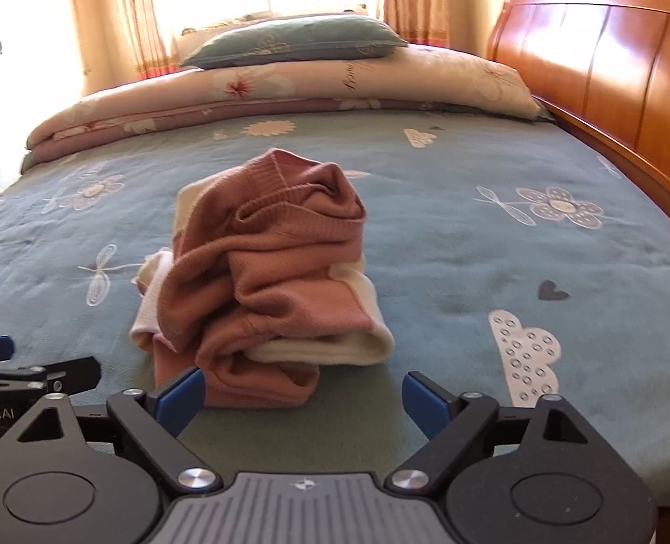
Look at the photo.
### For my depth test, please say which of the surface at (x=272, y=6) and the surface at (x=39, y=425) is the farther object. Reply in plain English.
Between the surface at (x=272, y=6) and the surface at (x=39, y=425), the one lying at greater depth is the surface at (x=272, y=6).

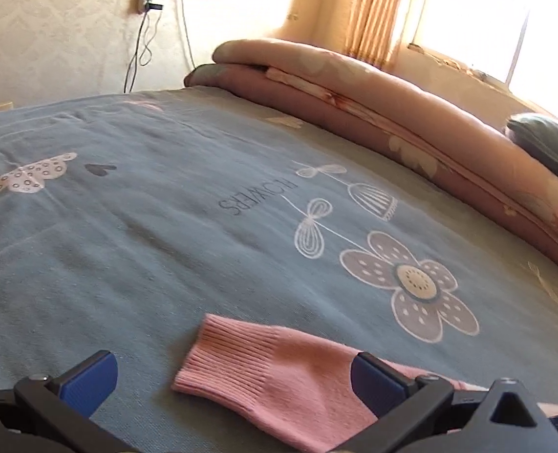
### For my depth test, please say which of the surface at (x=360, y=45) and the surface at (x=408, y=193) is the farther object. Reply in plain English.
Between the surface at (x=360, y=45) and the surface at (x=408, y=193), the one lying at greater depth is the surface at (x=360, y=45).

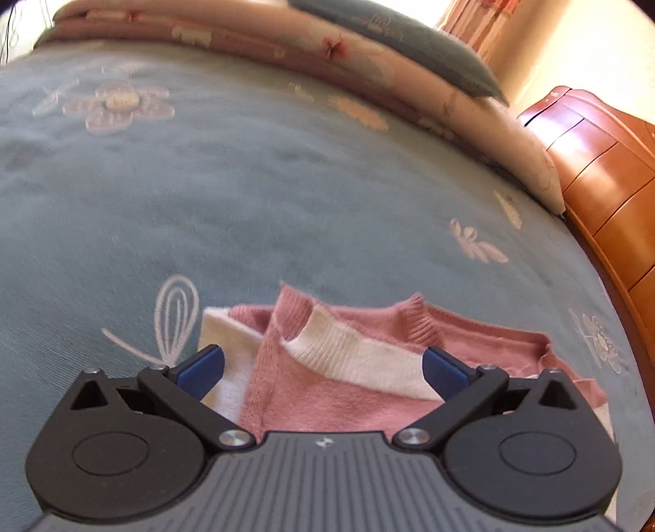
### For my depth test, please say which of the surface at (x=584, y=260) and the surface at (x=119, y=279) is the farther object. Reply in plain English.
Between the surface at (x=584, y=260) and the surface at (x=119, y=279), the one lying at greater depth is the surface at (x=584, y=260).

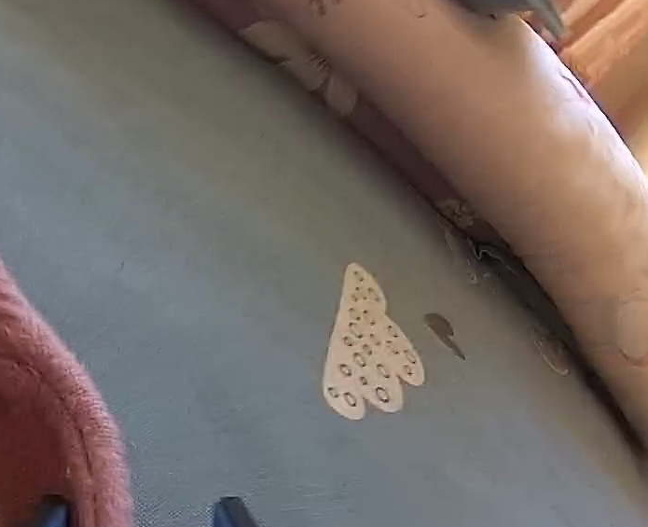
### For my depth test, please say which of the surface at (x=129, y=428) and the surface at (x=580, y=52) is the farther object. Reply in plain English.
Between the surface at (x=129, y=428) and the surface at (x=580, y=52), the one lying at greater depth is the surface at (x=580, y=52).

